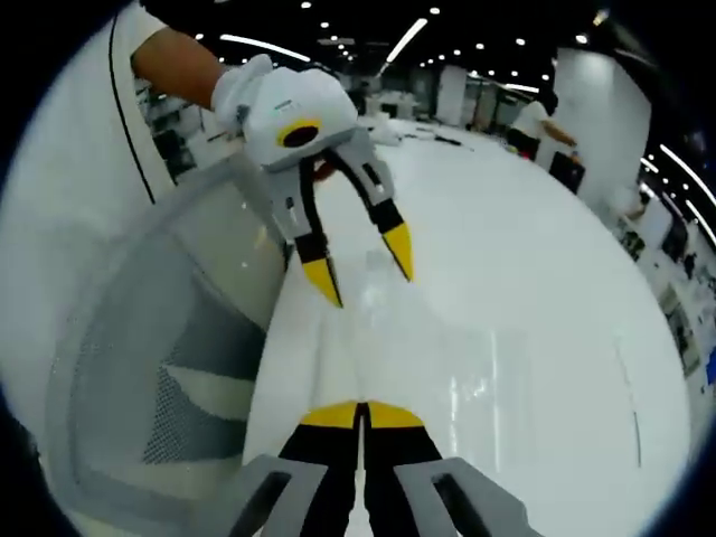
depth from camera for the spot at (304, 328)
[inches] 9.3 inches
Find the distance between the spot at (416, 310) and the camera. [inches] 10.0 inches
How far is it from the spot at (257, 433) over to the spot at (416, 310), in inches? 8.0 inches
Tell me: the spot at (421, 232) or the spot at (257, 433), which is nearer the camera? The spot at (257, 433)
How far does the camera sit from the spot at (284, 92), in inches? 4.4 inches
